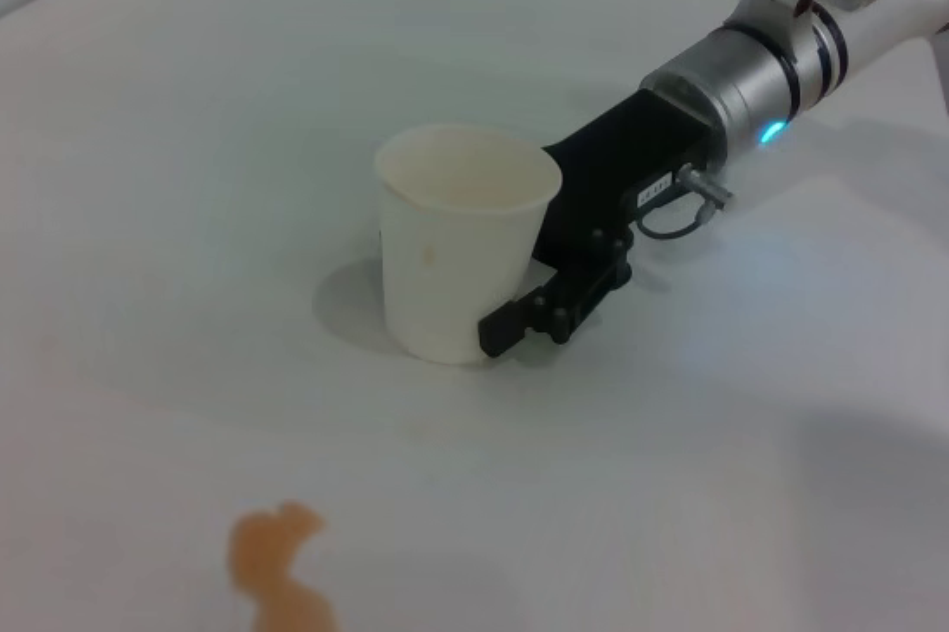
After mirroring the image top-to-bottom, is the stain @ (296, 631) on the left or right side? Left.
Where would you grab the stain, its right or left side, to pull it out toward the nearest side edge of the image? Left.
